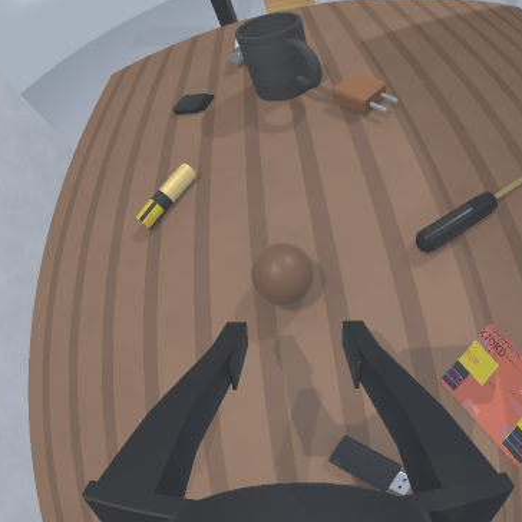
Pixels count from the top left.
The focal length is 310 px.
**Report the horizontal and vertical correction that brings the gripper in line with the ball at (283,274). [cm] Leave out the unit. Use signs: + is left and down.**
0.6, -2.2

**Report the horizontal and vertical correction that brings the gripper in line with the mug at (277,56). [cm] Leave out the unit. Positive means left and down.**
1.5, -19.9

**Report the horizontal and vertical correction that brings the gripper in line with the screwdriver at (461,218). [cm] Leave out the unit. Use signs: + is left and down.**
-11.3, -5.5

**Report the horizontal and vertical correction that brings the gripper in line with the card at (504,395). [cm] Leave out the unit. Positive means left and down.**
-13.2, 4.6

